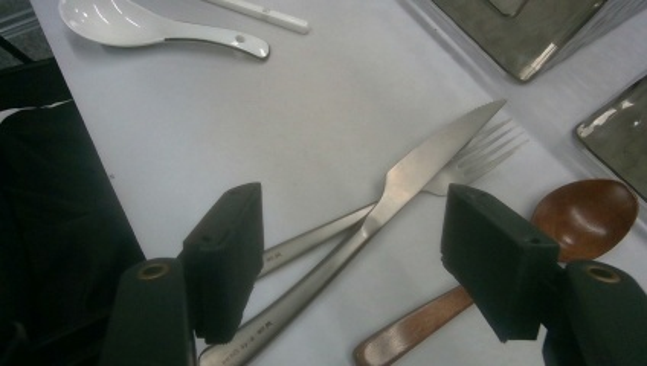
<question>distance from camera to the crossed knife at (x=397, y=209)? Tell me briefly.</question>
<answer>The crossed knife at (x=397, y=209) sits about 189 mm away.</answer>
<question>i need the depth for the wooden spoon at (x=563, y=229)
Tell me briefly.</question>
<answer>Maybe 183 mm.</answer>
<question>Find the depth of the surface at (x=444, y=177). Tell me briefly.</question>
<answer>It's roughly 202 mm from the lens.</answer>
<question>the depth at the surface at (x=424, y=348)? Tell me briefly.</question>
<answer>Around 168 mm.</answer>
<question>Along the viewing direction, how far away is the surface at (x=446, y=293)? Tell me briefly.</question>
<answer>It's about 174 mm away.</answer>
